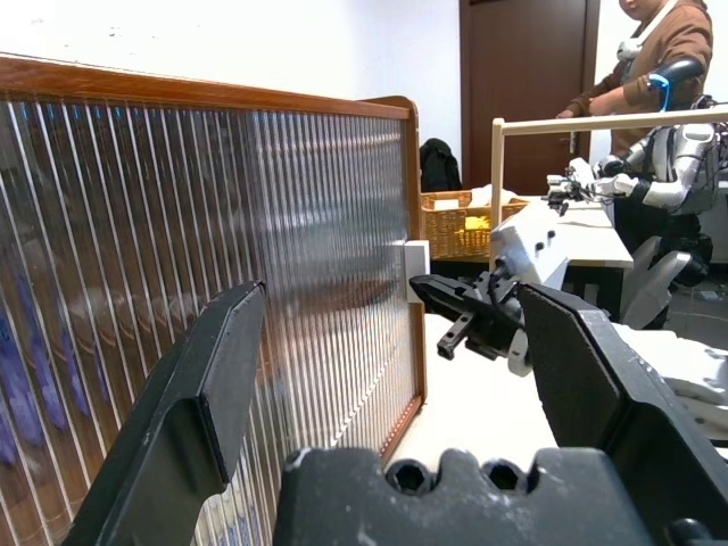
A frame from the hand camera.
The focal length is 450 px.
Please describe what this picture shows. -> A gripper's black jaws are positioned near a wood-framed, ribbed translucent panel, while another robot gripper, a wicker basket, a white robot and a person in a brown top appear beyond it.
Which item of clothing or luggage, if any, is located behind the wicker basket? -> A black bag-like item
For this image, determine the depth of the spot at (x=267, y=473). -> 26 cm.
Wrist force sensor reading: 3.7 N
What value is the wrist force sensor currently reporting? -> The wrist force sensor is reporting 3.7 N.
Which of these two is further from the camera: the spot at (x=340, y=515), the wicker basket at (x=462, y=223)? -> The wicker basket at (x=462, y=223).
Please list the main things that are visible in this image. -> Ribbed translucent panel, gripper jaws, robot arms, basket, table, person, door
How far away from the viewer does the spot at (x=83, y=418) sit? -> 16 cm.
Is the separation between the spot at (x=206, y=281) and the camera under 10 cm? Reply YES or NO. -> NO.
